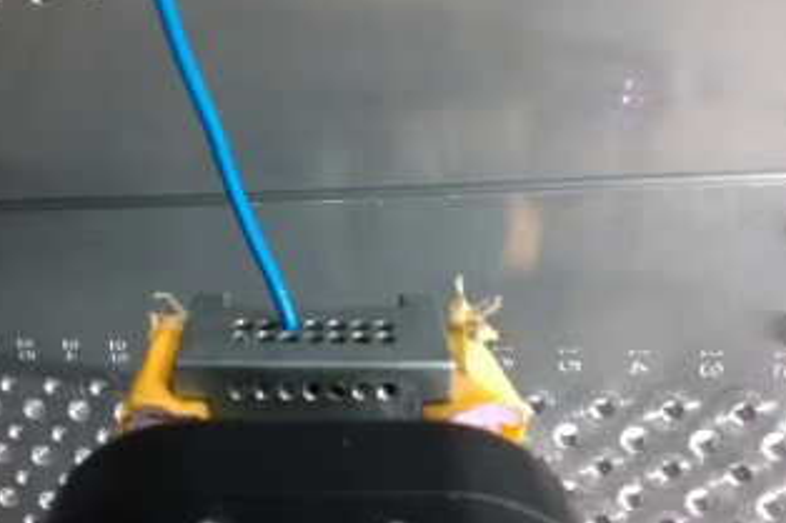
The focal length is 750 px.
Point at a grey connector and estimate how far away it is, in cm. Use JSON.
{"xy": [309, 346], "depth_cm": 12.0}
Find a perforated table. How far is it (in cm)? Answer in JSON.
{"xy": [559, 113], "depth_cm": 22.1}
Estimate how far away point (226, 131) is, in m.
0.25
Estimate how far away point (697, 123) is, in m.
0.21
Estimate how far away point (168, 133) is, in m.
0.26
